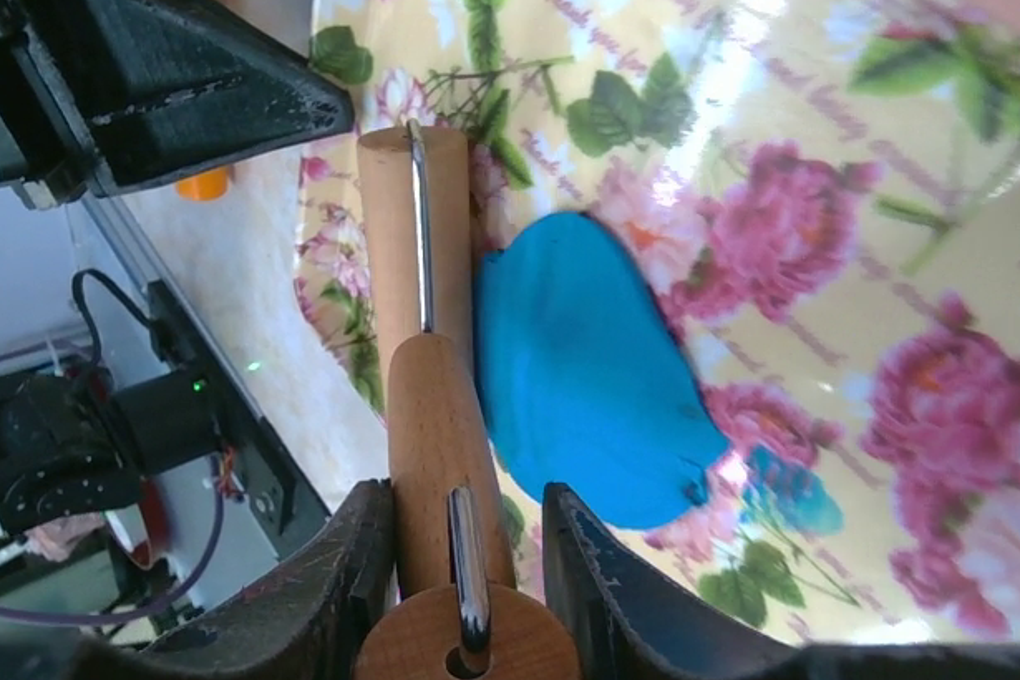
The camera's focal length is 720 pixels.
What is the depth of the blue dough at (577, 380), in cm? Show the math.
True size ≈ 8.9 cm
Edge pixels: (507, 248), (655, 527)
Apparent size = sqrt((655 - 507)^2 + (527 - 248)^2) = 316 px
Depth = focal length * true size / apparent size = 720 * 8.9 / 316 = 20.3 cm
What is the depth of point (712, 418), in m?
0.177
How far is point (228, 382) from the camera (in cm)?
48.1
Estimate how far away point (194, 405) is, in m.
0.476
